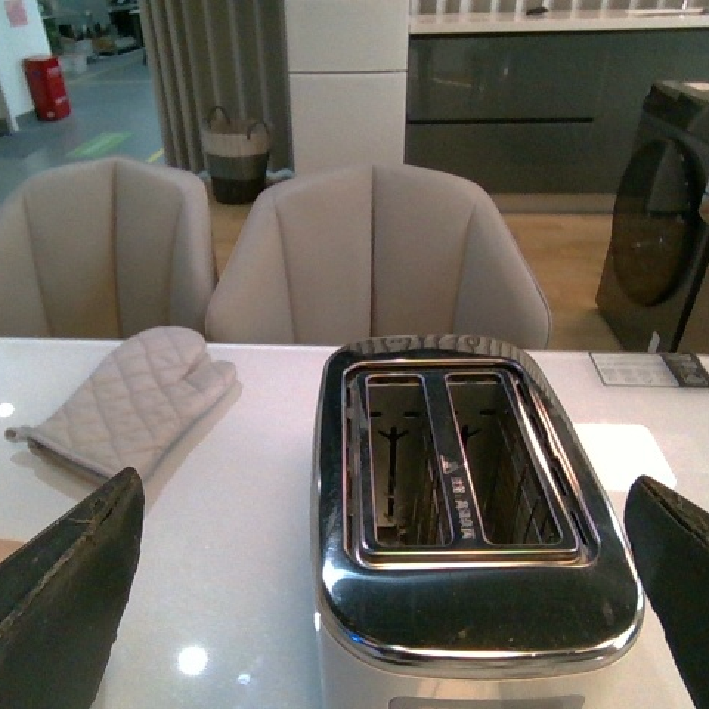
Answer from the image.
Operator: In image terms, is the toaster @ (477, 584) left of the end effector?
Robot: No
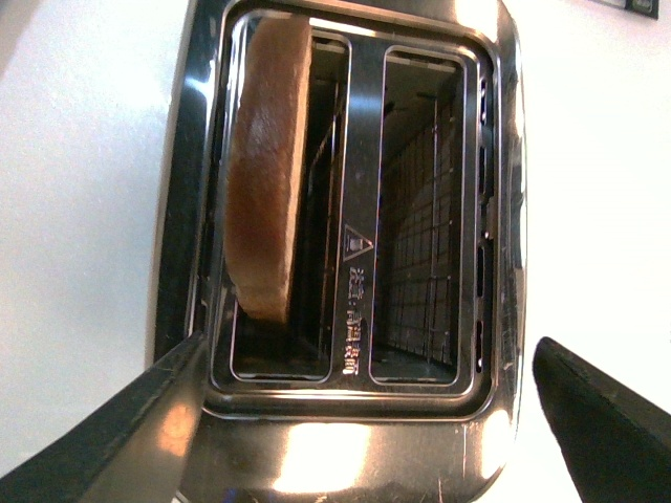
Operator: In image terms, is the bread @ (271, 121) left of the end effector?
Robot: Yes
